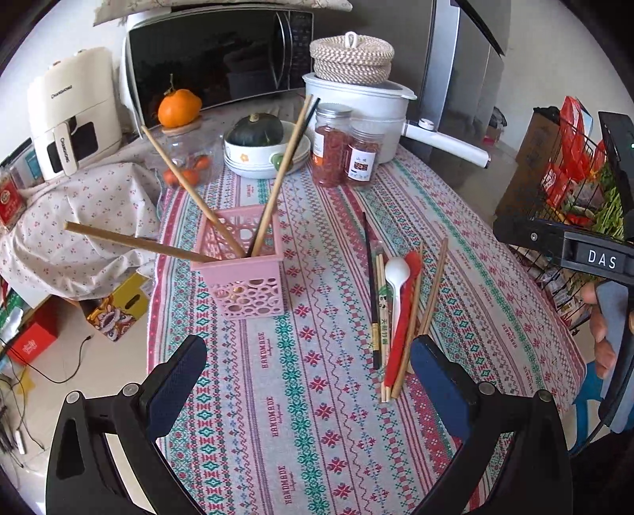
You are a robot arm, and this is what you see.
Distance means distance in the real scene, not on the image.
Calculate the distance from the point at (175,215) to the point at (397,75). Answer in a sentence.
Answer:
The point at (175,215) and the point at (397,75) are 67 centimeters apart.
Next: depth of the point at (417,168) minus depth of the point at (353,282). Answer in a sentence.
Answer:
The point at (417,168) is farther from the camera than the point at (353,282) by 20 centimeters.
For this photo, is the point at (167,447) or the point at (175,215) closer to the camera? Answer in a sentence.
Answer:
Looking at the point at (167,447) and the point at (175,215), what sits nearer the lens is the point at (167,447).
From this vantage point, how far off is the pink basket at (242,273)? Answer in a sentence.
Answer:
The pink basket at (242,273) has a depth from the camera of 20 centimeters.
how far away is the point at (390,234) from the camera in this shot
Answer in a sentence.
Answer:
The point at (390,234) has a depth from the camera of 36 centimeters.
Please compute the straight-line distance between the pink basket at (242,273) and the point at (390,234). Reply in plain English.
Answer:
Straight-line distance, the pink basket at (242,273) to the point at (390,234): 25 centimeters.
Looking at this photo, what's the depth of the point at (335,400)? Answer in a sentence.
Answer:
From the lens, the point at (335,400) is about 21 centimeters away.
